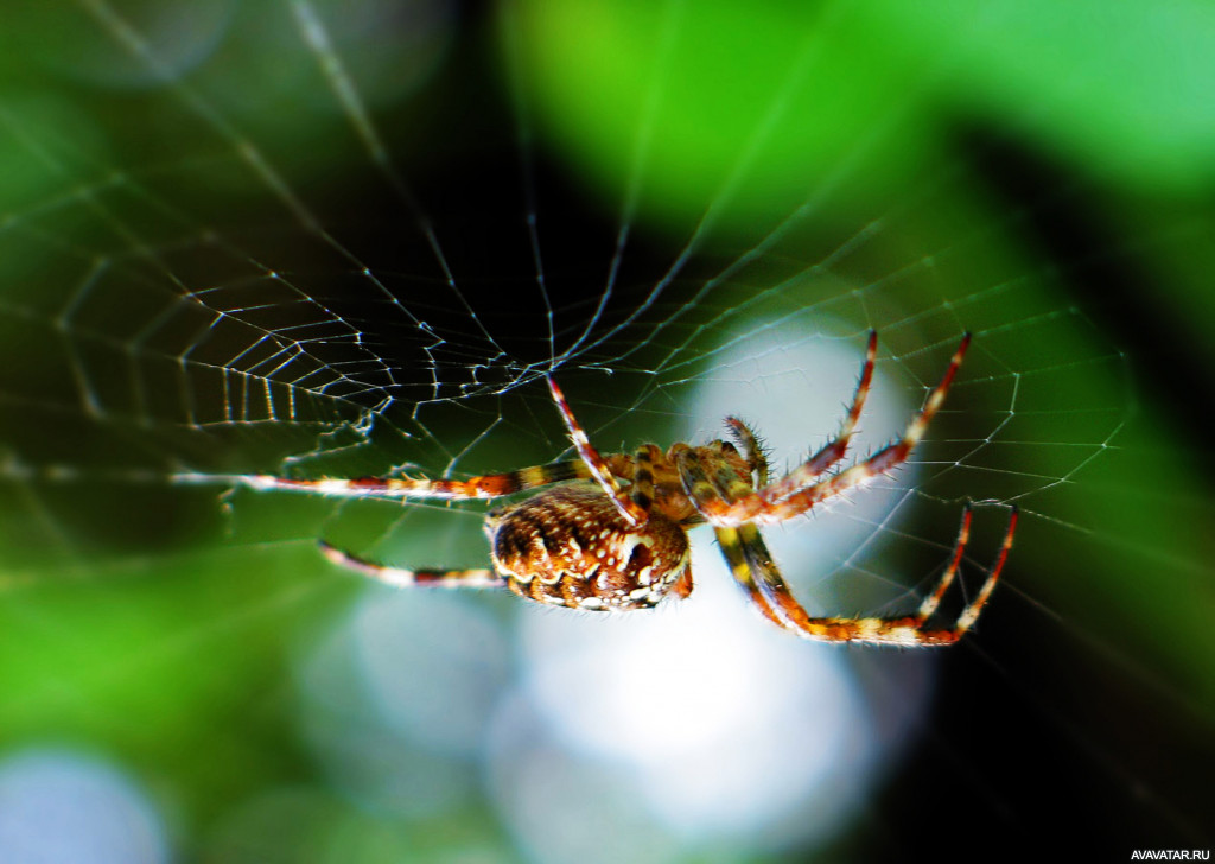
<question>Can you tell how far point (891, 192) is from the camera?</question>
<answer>3.6 centimetres</answer>
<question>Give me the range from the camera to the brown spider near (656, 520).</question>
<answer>4.9 centimetres</answer>
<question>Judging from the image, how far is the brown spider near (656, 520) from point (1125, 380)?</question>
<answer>2.3 centimetres</answer>
